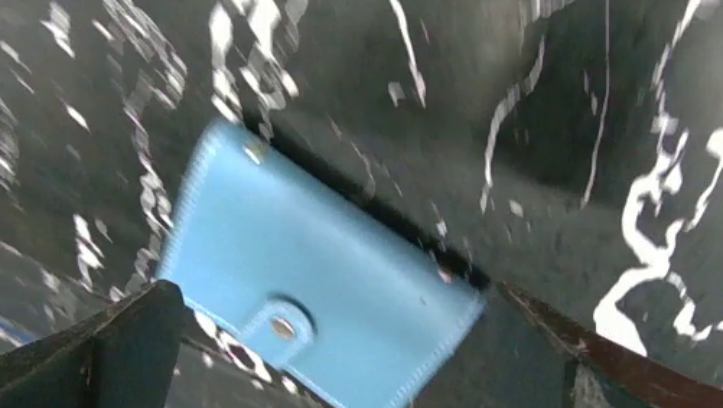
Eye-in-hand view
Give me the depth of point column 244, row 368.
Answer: ~28.5cm.
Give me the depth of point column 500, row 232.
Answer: ~19.5cm.
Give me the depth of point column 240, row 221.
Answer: ~21.2cm.
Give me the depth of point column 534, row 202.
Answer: ~18.5cm.
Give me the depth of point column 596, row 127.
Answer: ~16.7cm.
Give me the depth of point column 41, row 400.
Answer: ~8.1cm.
